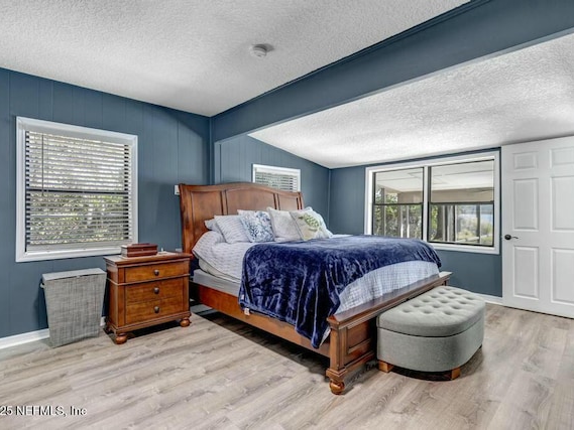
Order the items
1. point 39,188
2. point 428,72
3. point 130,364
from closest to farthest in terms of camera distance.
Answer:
point 428,72 → point 130,364 → point 39,188

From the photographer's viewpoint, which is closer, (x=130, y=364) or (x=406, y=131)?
(x=130, y=364)

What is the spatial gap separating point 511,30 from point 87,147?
3.84 meters

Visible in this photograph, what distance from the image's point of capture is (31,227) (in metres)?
3.11

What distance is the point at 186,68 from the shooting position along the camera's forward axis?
291 centimetres

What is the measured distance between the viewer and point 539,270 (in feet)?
12.5

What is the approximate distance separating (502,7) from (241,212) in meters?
3.18

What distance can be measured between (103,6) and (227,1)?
0.81 meters

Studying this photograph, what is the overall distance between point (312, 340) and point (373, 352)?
23.8 inches

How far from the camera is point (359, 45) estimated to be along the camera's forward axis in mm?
2451

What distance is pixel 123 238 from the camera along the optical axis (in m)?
3.68

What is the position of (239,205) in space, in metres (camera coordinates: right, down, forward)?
(-0.65, -0.13, 4.37)

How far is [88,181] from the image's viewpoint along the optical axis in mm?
3435

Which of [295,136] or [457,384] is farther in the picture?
[295,136]

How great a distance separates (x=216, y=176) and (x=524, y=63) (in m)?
3.51

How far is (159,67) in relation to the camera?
2.89m

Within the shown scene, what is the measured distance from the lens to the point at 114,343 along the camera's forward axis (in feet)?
9.75

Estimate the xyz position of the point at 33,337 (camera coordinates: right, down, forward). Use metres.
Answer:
(-2.42, 1.18, 3.09)

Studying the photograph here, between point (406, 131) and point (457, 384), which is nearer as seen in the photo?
point (457, 384)

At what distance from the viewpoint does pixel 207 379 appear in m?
2.34

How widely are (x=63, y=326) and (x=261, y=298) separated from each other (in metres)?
1.84

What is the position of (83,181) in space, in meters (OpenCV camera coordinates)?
(-2.16, -0.35, 3.40)

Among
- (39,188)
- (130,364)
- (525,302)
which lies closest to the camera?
(130,364)
